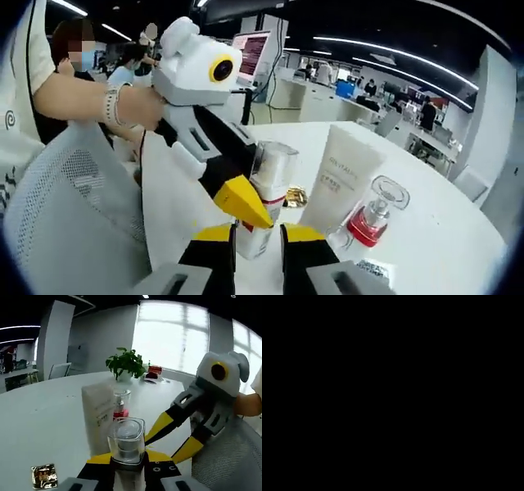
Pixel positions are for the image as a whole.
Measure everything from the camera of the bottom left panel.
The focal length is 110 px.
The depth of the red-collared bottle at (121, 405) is 177 mm.
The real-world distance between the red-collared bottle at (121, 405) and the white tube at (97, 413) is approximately 61 mm.
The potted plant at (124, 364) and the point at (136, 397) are 412 mm apart.
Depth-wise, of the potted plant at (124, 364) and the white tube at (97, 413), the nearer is the white tube.
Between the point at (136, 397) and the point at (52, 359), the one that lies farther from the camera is the point at (52, 359).
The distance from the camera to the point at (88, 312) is 2595 mm.
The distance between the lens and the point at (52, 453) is 181 mm.
